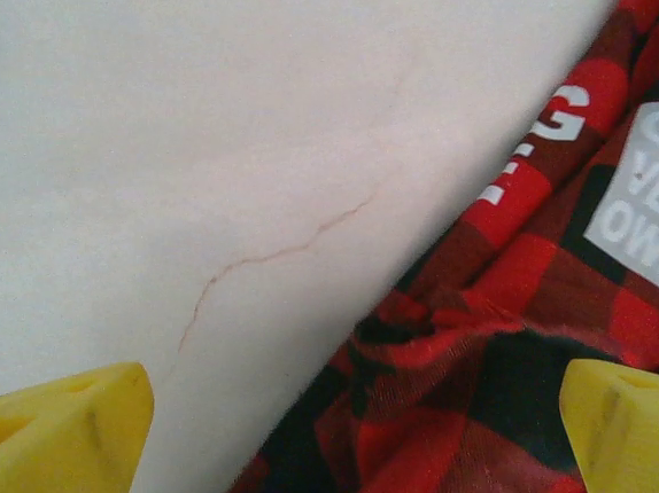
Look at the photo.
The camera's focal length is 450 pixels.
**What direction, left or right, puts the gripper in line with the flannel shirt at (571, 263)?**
right

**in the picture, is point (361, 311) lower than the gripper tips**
no

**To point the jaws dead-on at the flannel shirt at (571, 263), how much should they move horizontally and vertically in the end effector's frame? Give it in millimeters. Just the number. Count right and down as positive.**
86, 22

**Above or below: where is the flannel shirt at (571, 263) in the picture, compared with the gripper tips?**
above

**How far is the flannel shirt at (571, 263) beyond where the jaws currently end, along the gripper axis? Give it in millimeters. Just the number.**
85

